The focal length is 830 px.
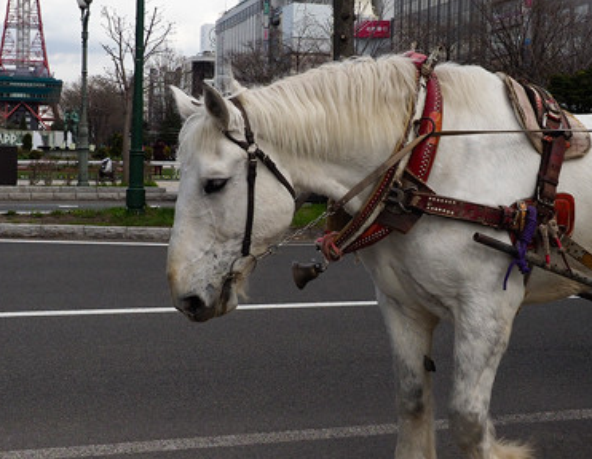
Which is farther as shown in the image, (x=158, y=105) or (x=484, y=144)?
(x=158, y=105)

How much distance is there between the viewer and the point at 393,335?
11.2 feet

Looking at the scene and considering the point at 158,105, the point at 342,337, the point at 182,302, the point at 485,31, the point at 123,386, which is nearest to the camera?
the point at 182,302

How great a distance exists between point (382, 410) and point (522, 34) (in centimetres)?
2604

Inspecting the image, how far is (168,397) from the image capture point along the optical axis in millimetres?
5132

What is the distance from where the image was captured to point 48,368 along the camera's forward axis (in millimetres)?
5743

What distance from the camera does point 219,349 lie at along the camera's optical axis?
20.3 ft

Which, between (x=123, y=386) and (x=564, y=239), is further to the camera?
(x=123, y=386)

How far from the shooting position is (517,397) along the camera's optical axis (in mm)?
5047

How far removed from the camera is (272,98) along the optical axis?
3273mm

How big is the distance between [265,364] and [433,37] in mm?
33064

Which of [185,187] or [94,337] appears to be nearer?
[185,187]

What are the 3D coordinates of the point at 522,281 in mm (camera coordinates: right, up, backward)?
(902, -207, -3277)

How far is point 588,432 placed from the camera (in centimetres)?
447

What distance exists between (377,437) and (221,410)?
3.19ft

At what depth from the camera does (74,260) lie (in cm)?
1077

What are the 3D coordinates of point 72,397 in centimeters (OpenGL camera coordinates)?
(-132, -100, -515)

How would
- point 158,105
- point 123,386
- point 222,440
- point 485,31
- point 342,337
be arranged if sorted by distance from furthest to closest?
1. point 158,105
2. point 485,31
3. point 342,337
4. point 123,386
5. point 222,440

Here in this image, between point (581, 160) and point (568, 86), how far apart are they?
17.9 meters

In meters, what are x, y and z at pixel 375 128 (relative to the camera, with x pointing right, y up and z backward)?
(0.31, 0.40, -3.25)

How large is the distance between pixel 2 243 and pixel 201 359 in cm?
754

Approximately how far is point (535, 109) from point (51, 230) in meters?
11.0

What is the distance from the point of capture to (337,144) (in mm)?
3260
